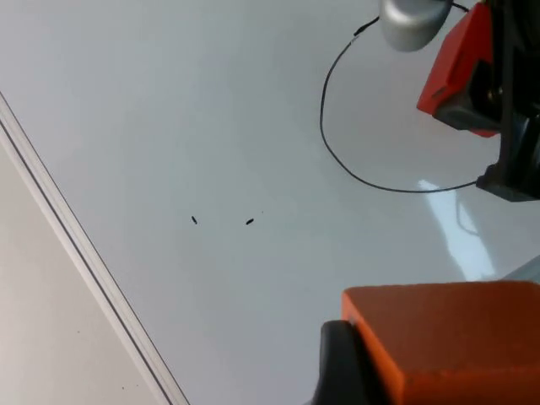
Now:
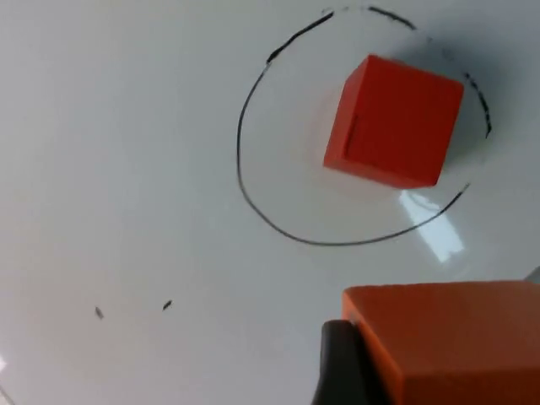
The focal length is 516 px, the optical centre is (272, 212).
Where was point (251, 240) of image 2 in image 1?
[322, 177]
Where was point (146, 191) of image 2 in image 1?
[242, 128]
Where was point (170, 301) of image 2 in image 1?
[251, 219]
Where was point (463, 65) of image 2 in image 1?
hidden
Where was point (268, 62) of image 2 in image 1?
[353, 34]
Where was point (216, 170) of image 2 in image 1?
[300, 116]
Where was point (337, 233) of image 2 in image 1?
[394, 180]
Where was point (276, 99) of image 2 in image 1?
[356, 64]
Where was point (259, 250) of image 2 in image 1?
[328, 186]
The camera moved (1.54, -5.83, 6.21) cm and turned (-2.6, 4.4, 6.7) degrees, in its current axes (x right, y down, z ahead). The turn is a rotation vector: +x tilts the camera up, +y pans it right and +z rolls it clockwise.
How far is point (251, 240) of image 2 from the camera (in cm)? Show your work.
Match in image 1: (322, 177)
Lens distortion: small
Corrected for the turn = (322, 177) rotated by (2.6, -4.4, -6.7) degrees = (277, 150)
Shift in y = 150 − 240 = -90 px
Pixels from centre = 150 − 212 = -62 px
Depth = (focal length × move down − pixels from centre × move ahead) ÷ shift = (516 × (-5.83) − (-62) × 6.21) ÷ (-90) = (-3008.28 − (-385.02)) ÷ (-90) = -2623.26 ÷ (-90) = 29.1 cm
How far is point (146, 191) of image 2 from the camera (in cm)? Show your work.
Match in image 1: (242, 128)
Lens distortion: small
Corrected for the turn = (242, 128) rotated by (2.6, -4.4, -6.7) degrees = (190, 110)
Shift in y = 110 − 191 = -81 px
Pixels from centre = 110 − 212 = -102 px
Depth = (focal length × move down − pixels from centre × move ahead) ÷ shift = (516 × (-5.83) − (-102) × 6.21) ÷ (-81) = (-3008.28 − (-633.42)) ÷ (-81) = -2374.86 ÷ (-81) = 29.3 cm
